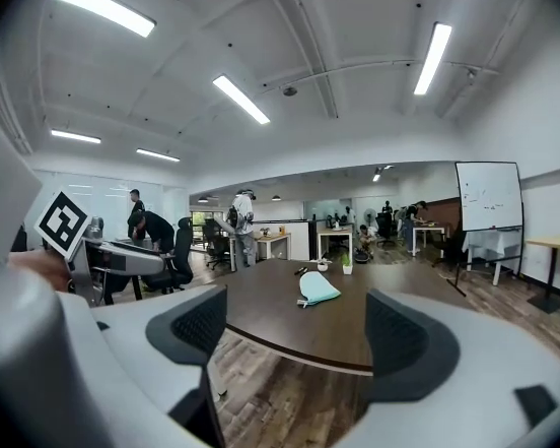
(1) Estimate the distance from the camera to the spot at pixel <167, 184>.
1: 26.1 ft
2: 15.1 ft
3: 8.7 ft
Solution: 2
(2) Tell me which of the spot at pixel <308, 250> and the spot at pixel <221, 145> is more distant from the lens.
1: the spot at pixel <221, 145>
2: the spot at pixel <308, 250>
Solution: 1
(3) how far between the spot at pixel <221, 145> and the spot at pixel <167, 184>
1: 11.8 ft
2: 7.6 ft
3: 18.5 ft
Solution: 2
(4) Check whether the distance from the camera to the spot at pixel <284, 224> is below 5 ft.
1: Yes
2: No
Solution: 2
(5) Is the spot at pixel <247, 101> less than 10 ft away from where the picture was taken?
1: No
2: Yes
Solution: 2
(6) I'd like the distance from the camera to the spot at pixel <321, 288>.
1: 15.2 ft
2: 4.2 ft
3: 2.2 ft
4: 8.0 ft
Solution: 3
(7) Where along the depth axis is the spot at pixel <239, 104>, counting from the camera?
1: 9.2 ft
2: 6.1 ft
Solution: 2
